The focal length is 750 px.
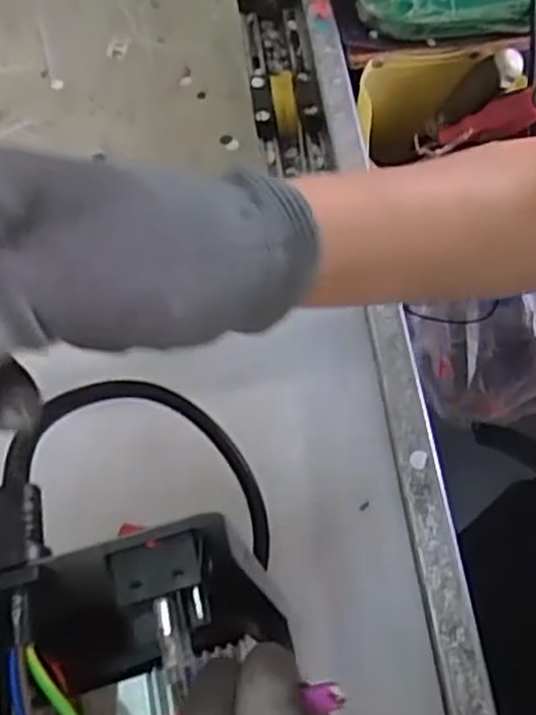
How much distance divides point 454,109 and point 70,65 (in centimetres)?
35.4

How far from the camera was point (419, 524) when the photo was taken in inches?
15.65

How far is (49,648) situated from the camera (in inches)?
11.11

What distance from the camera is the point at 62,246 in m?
0.196

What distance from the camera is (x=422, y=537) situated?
394 millimetres

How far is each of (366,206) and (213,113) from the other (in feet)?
1.433

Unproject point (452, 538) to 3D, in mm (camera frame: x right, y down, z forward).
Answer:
(100, 96, 393)

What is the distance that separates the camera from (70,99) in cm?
70.6

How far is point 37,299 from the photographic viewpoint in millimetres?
194

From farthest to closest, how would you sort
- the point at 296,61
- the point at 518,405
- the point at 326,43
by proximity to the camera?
the point at 518,405, the point at 296,61, the point at 326,43

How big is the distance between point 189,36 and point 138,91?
7.9 centimetres

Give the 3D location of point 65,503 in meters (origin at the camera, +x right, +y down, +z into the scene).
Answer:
(-0.104, 0.077, 0.418)

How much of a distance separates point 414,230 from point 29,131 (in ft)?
1.655

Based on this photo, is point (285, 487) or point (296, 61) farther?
point (296, 61)

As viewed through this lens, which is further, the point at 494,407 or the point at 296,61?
the point at 494,407

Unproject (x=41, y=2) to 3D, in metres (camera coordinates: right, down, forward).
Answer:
(-0.213, -0.344, 0.760)

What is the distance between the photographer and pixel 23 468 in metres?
0.259

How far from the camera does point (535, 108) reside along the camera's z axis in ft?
1.794

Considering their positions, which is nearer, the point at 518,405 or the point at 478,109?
the point at 478,109

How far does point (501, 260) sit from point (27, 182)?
0.205m

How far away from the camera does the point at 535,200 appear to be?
327 mm

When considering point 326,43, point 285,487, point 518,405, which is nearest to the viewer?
point 285,487

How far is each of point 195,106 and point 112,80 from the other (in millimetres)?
84
